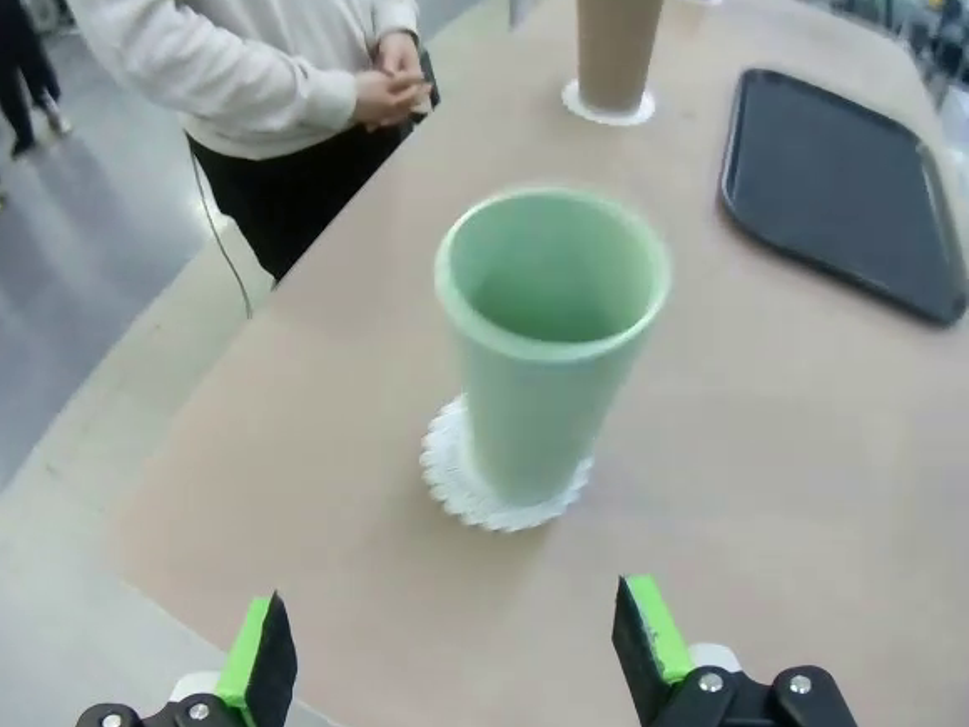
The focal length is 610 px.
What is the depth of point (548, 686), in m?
0.290
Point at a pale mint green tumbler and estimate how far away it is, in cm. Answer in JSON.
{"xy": [552, 276], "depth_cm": 27.4}
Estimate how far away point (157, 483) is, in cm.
36.5
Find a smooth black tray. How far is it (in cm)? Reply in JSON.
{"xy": [826, 177], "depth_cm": 47.7}
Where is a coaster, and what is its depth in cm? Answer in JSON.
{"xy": [451, 477], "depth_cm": 35.5}
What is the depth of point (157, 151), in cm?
216.7
